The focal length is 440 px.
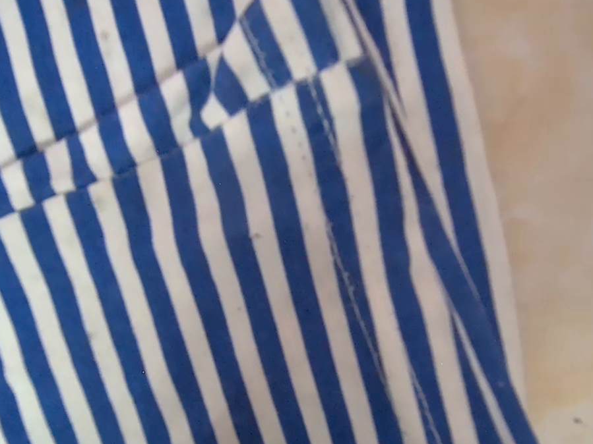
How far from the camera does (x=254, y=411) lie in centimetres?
9.2

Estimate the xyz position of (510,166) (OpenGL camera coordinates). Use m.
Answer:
(0.042, 0.010, -0.094)

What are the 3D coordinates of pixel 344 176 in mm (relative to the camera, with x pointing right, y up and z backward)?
(9, 8, -91)

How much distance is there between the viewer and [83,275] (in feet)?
0.30

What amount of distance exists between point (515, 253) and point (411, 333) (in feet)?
0.08

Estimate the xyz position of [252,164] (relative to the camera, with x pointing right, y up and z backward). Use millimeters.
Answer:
(-9, 10, -90)

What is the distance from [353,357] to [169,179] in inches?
2.02

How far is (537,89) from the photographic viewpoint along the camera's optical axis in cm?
9.4

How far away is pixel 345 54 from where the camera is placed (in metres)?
0.09

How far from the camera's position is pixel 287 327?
3.60 inches

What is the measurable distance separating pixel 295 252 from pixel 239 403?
3.3 centimetres

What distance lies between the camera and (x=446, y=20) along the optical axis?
9.2cm

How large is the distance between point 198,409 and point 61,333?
34 millimetres

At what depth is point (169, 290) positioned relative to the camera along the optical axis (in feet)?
0.30

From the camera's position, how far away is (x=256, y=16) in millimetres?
89

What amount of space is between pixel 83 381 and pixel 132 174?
44 mm

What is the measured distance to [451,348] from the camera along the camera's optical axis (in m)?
0.09
